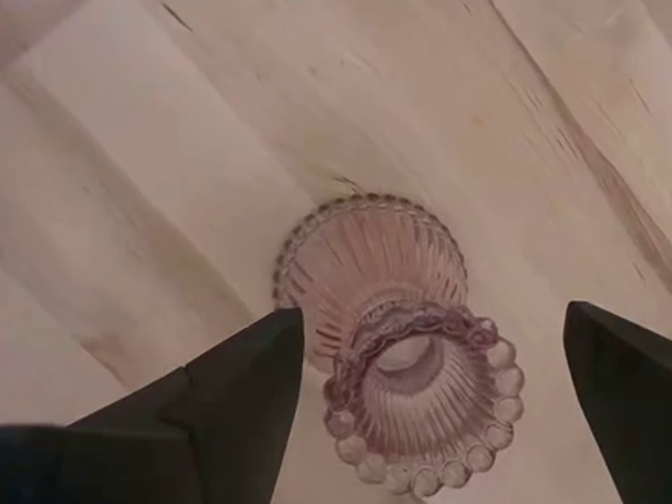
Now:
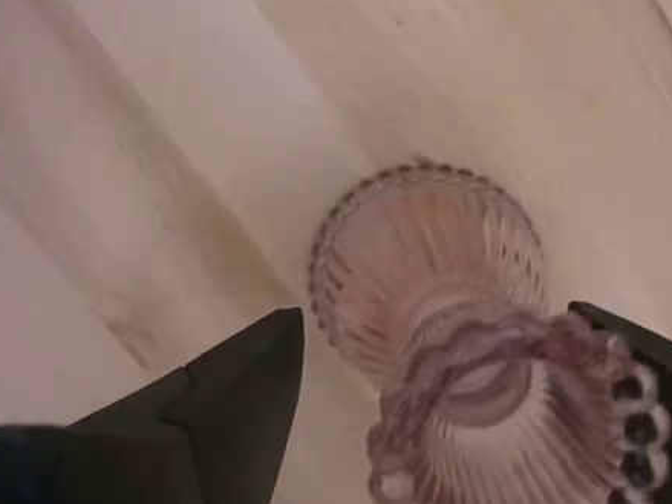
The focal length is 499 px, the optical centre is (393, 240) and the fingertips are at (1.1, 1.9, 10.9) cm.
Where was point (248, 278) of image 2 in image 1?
[216, 303]
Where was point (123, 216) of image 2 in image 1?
[92, 251]
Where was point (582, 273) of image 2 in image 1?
[494, 270]
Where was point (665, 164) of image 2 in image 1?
[542, 169]
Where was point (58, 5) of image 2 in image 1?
[20, 73]
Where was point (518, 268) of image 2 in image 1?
[444, 273]
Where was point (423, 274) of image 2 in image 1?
[366, 287]
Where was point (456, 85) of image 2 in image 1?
[373, 124]
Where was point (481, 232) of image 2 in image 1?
[409, 247]
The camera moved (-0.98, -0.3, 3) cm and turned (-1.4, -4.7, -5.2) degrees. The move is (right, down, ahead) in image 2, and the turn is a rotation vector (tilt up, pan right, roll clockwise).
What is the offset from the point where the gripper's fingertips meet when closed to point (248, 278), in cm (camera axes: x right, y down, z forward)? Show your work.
In image 1: (216, 303)
Lens distortion: small
Without the rotation = (216, 303) rotated by (1.4, 4.7, 5.2) degrees = (257, 275)
Disparity in x = 257 - 248 = 9 px, too small to triangulate
Depth by eye ≈ 14.6 cm
Right of the camera = (x - centre x) * depth / focal length = (248 - 393) * 14.6 / 499 = -4.2 cm
Down from the camera = (y - centre y) * depth / focal length = (278 - 240) * 14.6 / 499 = 1.1 cm
From the fingertips = (right, down, depth) - fingertips = (-4.2, 1.1, 14.6) - (1.1, 1.9, 10.9) = (-5.3, -0.8, 3.7) cm
Would the fingertips close on that exact spot? no
